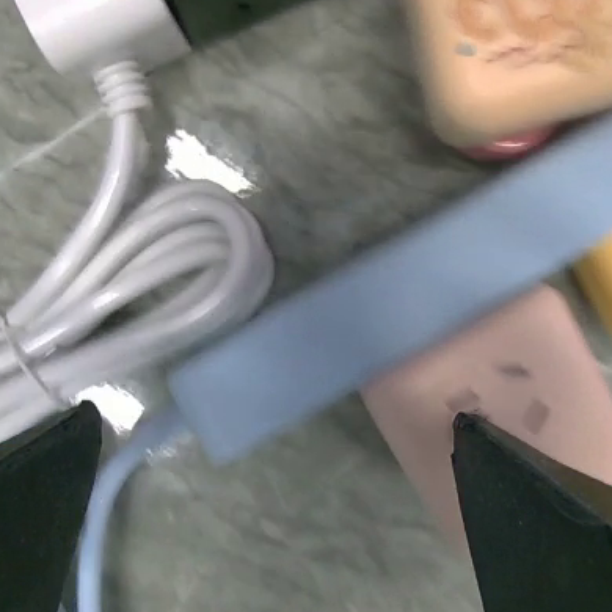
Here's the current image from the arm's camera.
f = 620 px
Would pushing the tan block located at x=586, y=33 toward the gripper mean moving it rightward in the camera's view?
no
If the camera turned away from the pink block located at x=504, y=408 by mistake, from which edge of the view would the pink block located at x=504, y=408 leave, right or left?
right
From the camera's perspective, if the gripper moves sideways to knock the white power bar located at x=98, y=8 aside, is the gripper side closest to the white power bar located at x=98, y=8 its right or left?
left
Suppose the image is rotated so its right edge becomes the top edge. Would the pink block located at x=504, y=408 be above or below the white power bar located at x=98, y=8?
above
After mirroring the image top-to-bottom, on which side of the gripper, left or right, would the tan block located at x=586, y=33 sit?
right
